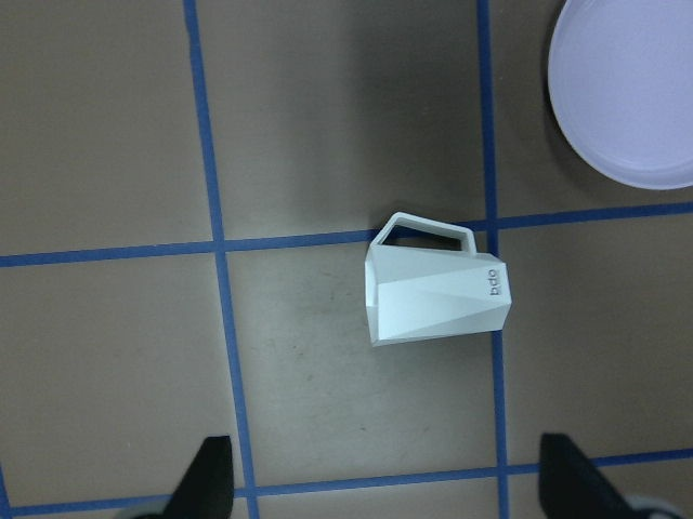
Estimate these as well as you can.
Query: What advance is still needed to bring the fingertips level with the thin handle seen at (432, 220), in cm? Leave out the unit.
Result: 27.1
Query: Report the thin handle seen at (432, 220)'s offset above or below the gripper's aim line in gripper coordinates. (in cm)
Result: up by 6.4
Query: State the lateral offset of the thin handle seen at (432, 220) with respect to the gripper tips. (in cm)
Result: right by 5.8
